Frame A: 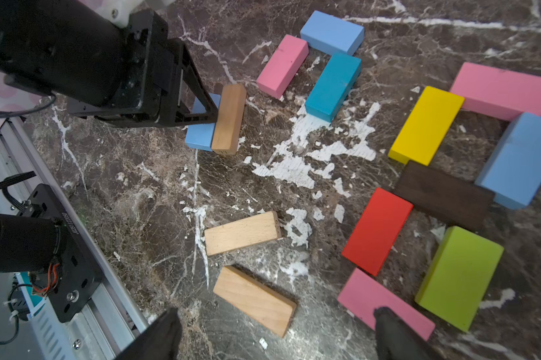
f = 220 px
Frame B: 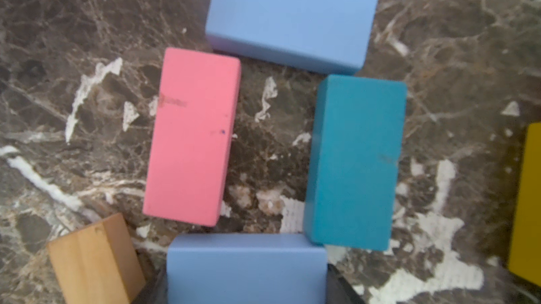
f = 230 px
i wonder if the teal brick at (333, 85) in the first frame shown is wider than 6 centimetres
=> no
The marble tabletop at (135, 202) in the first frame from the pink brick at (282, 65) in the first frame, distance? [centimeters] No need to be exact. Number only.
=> 24
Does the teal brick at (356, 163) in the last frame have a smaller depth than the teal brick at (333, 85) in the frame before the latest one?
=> yes
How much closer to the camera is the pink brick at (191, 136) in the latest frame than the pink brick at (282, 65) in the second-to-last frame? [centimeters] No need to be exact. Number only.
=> 15
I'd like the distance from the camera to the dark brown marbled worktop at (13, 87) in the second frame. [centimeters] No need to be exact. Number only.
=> 10
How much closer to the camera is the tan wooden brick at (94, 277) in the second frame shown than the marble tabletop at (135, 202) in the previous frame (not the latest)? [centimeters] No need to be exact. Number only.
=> 19
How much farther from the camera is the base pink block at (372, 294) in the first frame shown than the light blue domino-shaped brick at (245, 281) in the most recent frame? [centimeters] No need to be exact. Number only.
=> 8
